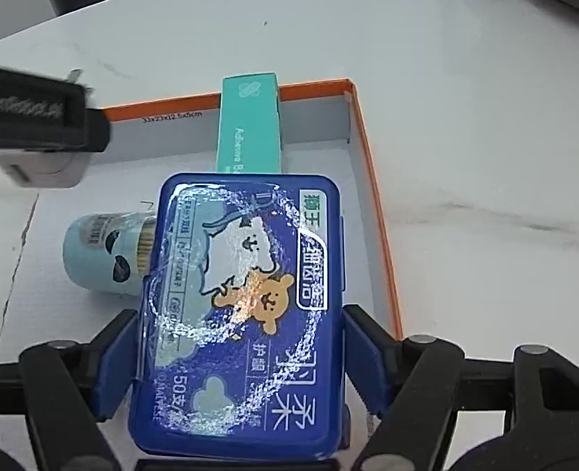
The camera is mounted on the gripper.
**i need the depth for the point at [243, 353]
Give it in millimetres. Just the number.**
125

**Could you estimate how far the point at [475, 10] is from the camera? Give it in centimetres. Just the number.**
42.4

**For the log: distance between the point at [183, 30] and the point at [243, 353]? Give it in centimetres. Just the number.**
39.8

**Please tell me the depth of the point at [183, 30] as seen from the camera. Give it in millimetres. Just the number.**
446

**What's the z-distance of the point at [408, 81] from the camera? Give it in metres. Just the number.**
0.375

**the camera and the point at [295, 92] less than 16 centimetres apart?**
no

